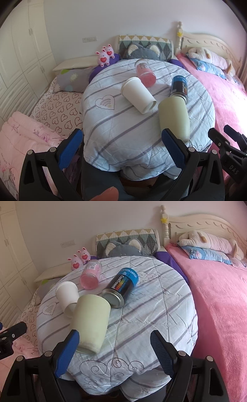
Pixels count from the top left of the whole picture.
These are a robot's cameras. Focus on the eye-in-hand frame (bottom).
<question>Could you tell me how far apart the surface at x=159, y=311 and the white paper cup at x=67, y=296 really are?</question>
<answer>Straight line: 23.5 centimetres.</answer>
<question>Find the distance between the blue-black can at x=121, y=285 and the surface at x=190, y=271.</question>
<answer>Looks like 66.5 centimetres.</answer>
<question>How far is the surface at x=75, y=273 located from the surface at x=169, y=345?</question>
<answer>It comes to 53.4 centimetres.</answer>
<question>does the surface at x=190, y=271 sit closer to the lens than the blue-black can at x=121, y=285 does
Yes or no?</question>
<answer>No.</answer>
